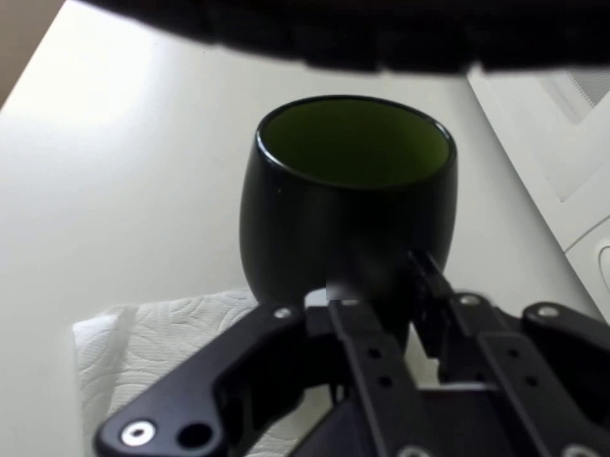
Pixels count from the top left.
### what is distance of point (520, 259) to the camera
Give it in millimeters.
351 millimeters

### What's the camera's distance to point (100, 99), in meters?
0.346 meters

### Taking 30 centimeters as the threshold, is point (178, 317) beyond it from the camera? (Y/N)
N

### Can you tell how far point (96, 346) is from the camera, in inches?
9.0 inches

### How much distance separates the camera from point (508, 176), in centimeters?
41.7 centimeters

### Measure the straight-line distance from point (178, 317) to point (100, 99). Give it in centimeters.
19.3 centimeters

